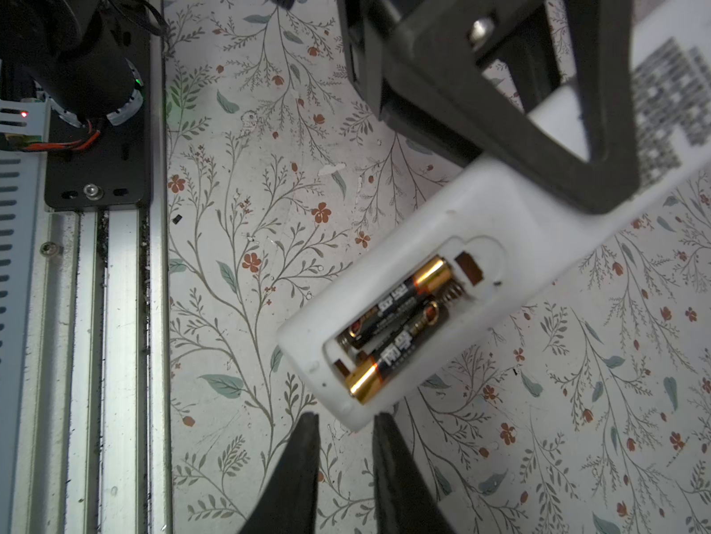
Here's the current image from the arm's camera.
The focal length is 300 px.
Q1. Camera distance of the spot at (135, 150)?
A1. Approximately 9.6 in.

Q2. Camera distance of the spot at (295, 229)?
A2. Approximately 10.8 in.

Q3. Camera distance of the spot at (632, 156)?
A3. Approximately 3.5 in.

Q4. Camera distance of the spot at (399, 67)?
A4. Approximately 3.1 in.

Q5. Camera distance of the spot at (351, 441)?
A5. Approximately 9.7 in.

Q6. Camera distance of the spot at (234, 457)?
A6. Approximately 8.8 in.

